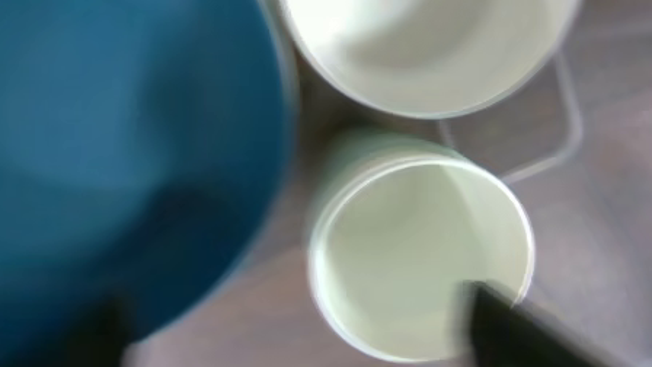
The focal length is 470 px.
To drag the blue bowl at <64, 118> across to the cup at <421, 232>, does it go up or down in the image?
down

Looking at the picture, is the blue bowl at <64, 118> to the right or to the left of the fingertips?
left

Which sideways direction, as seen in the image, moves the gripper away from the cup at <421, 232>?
left

